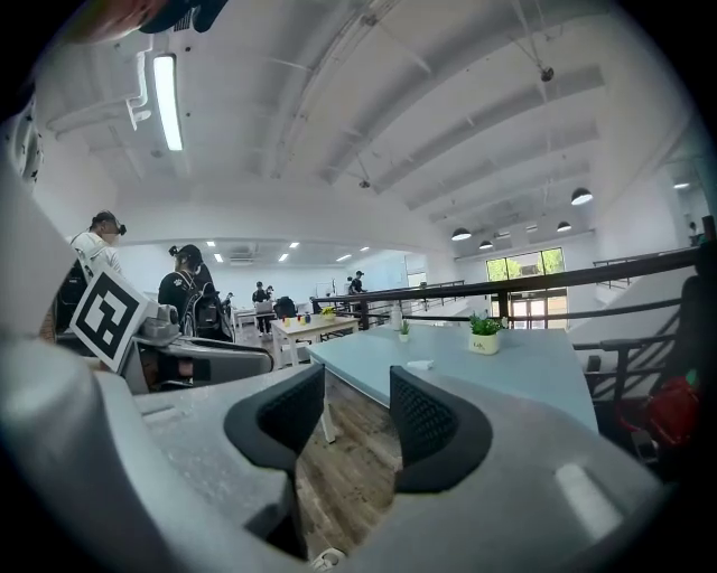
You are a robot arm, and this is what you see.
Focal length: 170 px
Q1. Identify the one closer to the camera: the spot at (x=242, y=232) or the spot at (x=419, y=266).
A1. It looks like the spot at (x=242, y=232) is nearer.

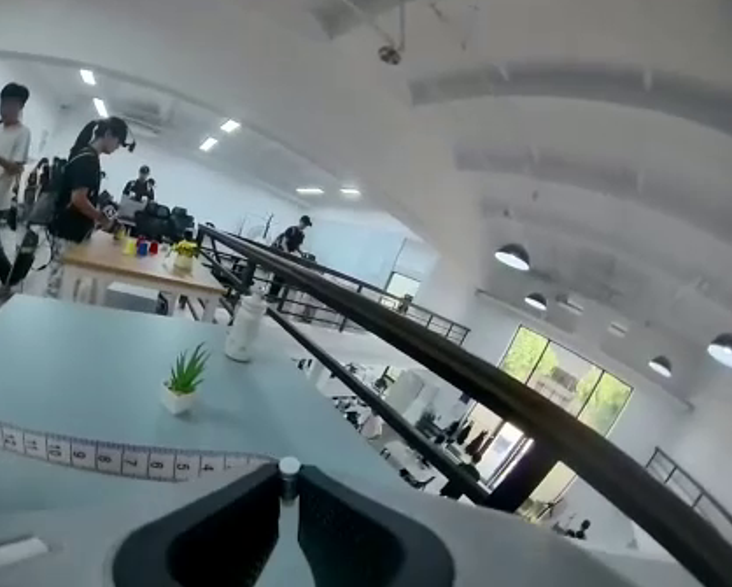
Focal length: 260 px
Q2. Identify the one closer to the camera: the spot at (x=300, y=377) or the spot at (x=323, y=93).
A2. It looks like the spot at (x=300, y=377) is nearer.

